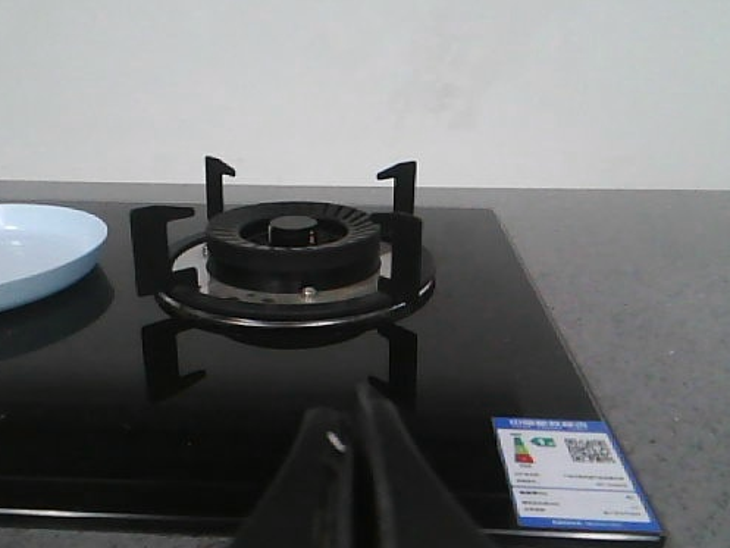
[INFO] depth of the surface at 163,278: 0.404 meters.
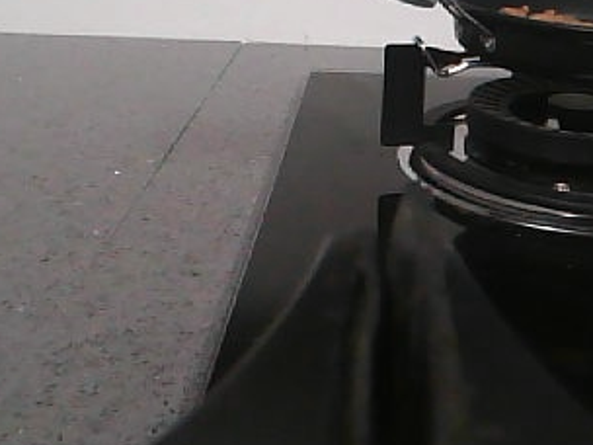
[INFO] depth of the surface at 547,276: 0.372 meters.
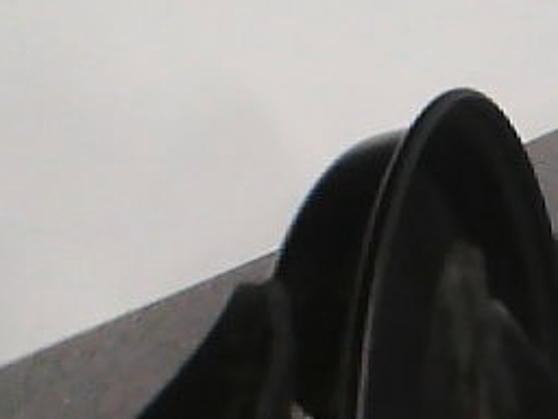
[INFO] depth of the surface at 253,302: 0.119 meters.
